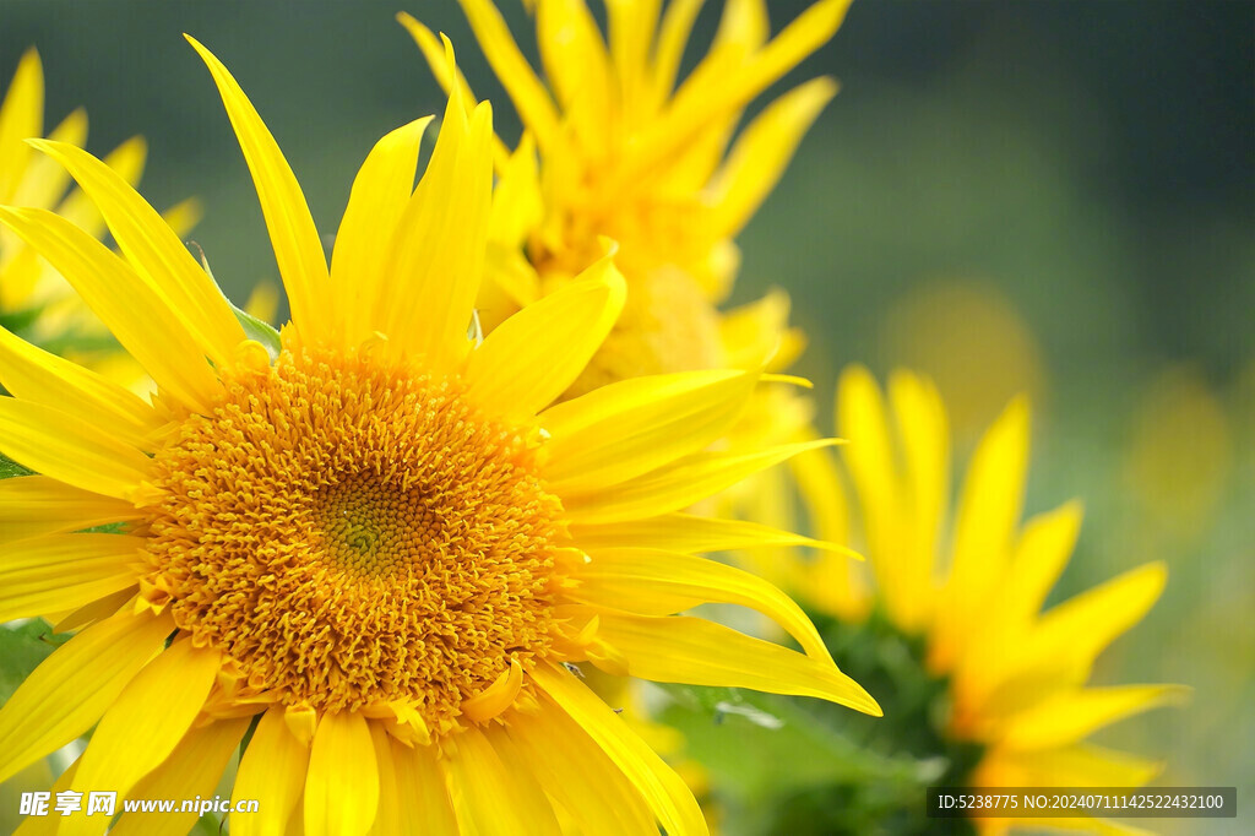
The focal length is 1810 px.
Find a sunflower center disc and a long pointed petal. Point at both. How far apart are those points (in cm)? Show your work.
Sunflower center disc: at (353, 536), depth ≈ 44.0 cm
Long pointed petal: at (277, 206), depth ≈ 42.0 cm
Difference across the image ≈ 7.9 cm
Depth difference = 44.0 - 42.0 = 2.0 cm
Straight-line distance = √(difference across the image² + depth difference²) = √(7.9² + 2.0²) = 8.1 cm
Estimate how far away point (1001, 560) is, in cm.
56.1
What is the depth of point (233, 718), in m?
0.418
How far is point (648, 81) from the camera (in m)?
0.547
